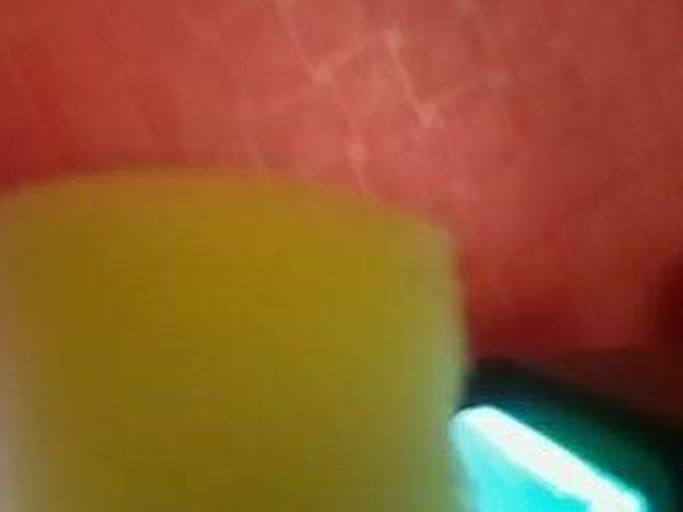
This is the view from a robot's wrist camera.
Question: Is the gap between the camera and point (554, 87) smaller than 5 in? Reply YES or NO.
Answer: YES

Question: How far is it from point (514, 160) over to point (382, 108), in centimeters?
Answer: 1.7 cm

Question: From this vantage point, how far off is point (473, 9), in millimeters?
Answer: 80 mm

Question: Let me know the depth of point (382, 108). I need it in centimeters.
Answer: 7.8 cm

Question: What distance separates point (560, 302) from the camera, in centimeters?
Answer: 8.9 cm

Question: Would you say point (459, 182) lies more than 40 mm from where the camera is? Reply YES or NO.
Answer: YES

